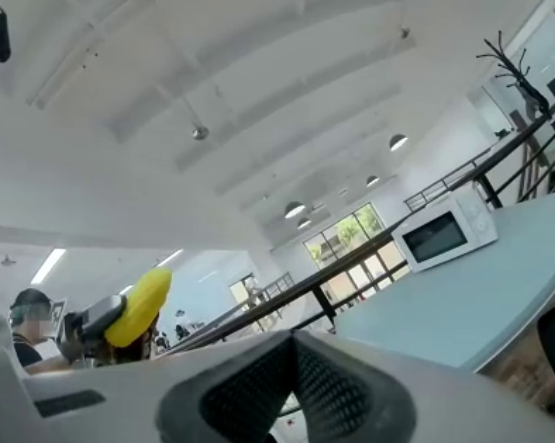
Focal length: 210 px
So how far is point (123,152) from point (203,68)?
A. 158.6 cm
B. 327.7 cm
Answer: A
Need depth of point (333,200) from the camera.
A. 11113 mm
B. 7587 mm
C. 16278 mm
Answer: B
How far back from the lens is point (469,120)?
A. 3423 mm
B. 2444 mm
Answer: A
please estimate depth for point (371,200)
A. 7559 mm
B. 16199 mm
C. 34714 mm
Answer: A
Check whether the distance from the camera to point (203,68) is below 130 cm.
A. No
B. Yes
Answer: A
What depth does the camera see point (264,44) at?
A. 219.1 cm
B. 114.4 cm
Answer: A
